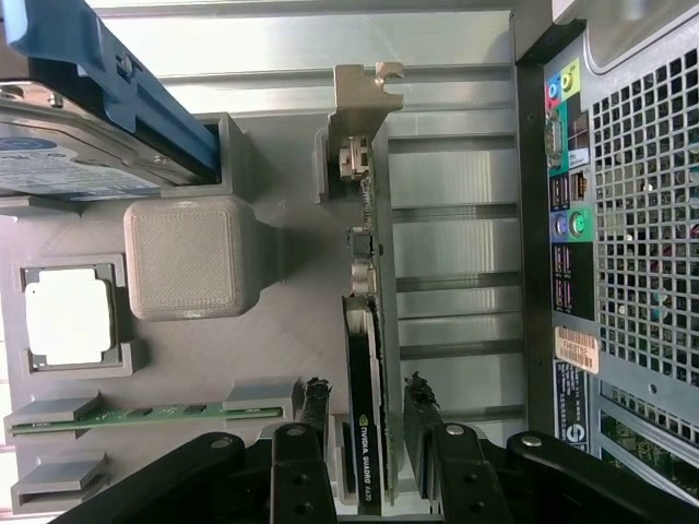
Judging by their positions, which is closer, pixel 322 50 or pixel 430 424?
pixel 430 424

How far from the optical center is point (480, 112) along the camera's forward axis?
9.69 inches

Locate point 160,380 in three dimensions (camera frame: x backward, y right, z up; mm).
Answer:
(-240, -106, -64)

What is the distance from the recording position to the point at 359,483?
6.76 inches

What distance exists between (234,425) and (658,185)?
214 mm

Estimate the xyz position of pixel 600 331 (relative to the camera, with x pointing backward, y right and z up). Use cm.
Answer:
(-19.3, 11.4, -2.9)

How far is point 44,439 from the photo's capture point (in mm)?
215

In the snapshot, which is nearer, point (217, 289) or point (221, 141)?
point (217, 289)

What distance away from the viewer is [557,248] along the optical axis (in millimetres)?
224

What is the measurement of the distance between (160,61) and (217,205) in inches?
7.49

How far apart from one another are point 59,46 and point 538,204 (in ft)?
0.710

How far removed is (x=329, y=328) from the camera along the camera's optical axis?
0.243 metres

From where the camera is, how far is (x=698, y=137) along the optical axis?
13.7 centimetres

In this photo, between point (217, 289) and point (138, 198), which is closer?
point (217, 289)

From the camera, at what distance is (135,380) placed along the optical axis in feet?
0.784

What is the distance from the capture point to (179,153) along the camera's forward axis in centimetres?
16.0

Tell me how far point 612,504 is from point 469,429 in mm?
34
